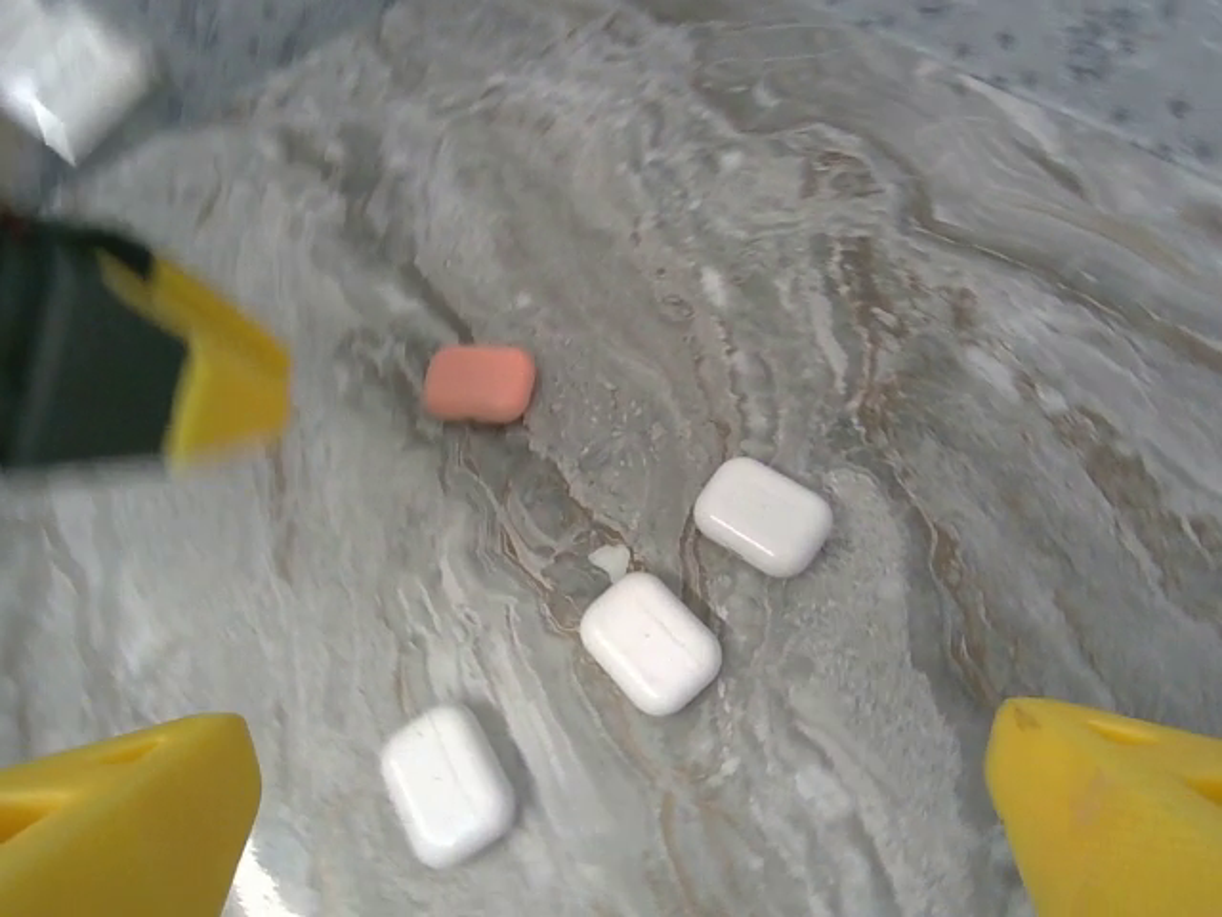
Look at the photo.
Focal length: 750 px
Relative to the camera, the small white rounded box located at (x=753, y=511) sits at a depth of 13 in.
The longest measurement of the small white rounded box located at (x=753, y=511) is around 2 in.
